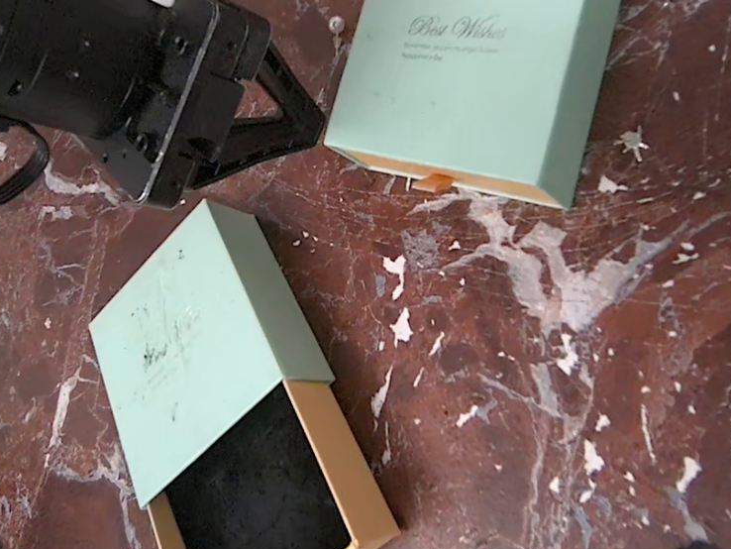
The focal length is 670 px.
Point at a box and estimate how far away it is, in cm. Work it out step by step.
Location: (491, 6)
Endpoints: (362, 14), (602, 74)
Size in the image = sqrt((602 - 362)**2 + (74 - 14)**2) = 247 px
Actual size ~ 9.5 cm
Distance from the camera = focal length * actual size / size in the image = 670 * 9.5 / 247 = 25.8 cm
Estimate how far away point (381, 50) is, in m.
0.267
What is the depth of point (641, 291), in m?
0.225
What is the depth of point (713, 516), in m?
0.200
